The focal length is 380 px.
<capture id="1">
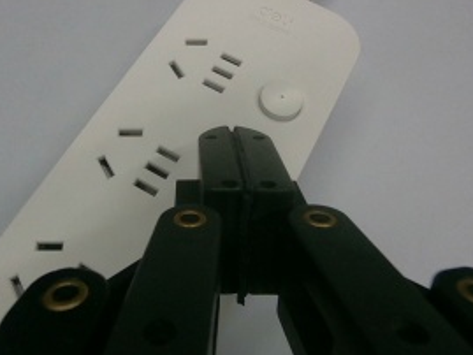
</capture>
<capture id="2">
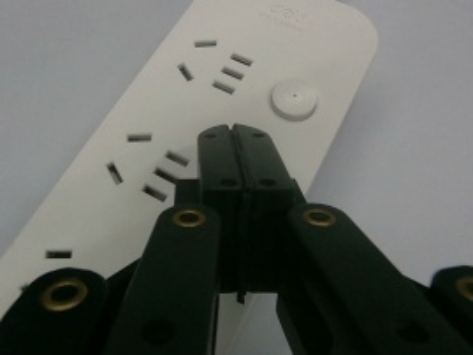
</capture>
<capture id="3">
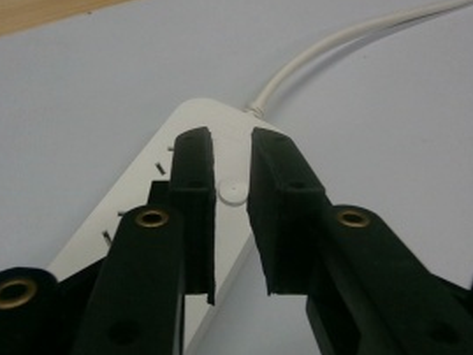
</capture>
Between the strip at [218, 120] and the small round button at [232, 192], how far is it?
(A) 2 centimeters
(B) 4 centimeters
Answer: B
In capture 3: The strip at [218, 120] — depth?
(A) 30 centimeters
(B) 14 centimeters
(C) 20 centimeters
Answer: C
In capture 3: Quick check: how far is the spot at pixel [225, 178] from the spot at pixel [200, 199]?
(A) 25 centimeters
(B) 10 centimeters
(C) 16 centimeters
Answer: B
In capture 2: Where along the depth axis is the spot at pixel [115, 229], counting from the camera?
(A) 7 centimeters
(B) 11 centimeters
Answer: B
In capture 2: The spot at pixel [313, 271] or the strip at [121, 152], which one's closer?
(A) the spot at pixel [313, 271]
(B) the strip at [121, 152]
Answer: A
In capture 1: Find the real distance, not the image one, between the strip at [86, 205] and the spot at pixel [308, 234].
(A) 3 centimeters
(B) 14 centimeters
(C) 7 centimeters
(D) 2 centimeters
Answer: C
